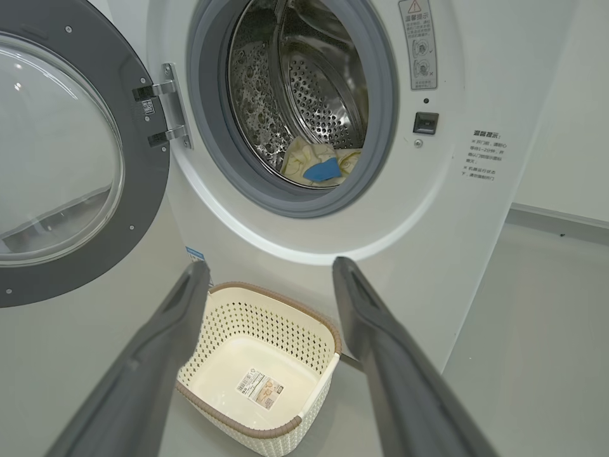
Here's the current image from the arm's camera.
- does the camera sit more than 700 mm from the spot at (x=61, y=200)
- No.
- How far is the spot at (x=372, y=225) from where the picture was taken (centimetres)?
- The spot at (x=372, y=225) appears at a camera distance of 43.8 cm.
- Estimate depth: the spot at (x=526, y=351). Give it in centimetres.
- Looking through the camera, the spot at (x=526, y=351) is about 65.0 cm away.
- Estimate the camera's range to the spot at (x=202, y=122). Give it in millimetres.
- The spot at (x=202, y=122) lies at roughly 505 mm from the camera.
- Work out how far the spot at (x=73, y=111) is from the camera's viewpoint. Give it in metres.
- The distance from the camera to the spot at (x=73, y=111) is 0.390 m.
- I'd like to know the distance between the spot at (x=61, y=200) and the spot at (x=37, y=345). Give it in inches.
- The direct distance between the spot at (x=61, y=200) and the spot at (x=37, y=345) works out to 19.4 in.
